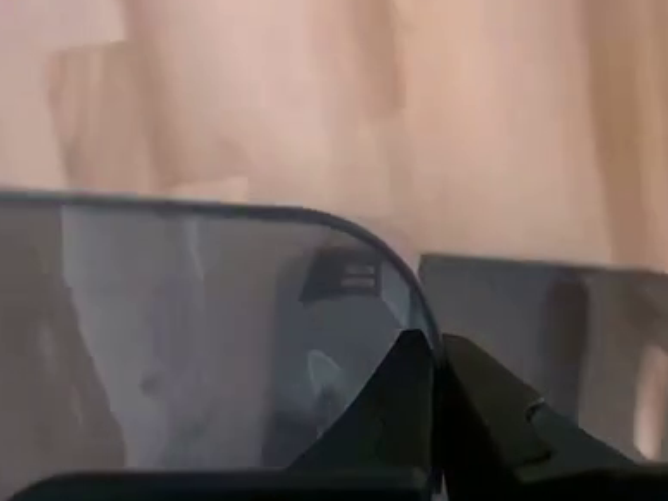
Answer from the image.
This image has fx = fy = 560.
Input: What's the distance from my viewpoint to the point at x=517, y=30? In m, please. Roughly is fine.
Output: 0.32 m
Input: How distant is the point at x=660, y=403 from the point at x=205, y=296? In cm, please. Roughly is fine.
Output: 29 cm
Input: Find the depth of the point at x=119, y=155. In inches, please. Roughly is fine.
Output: 12 in
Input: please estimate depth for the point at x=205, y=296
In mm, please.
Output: 326 mm
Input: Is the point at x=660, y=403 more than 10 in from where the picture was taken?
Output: yep
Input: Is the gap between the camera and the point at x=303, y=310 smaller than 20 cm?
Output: nope
